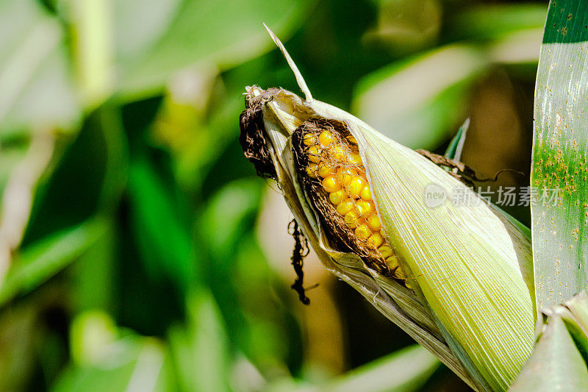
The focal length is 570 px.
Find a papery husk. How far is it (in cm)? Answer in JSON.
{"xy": [427, 248], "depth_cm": 24.8}
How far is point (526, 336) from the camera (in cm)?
24.0
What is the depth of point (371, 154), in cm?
25.1
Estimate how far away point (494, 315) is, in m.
0.243
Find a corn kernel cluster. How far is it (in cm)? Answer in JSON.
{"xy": [348, 190], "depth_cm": 26.1}
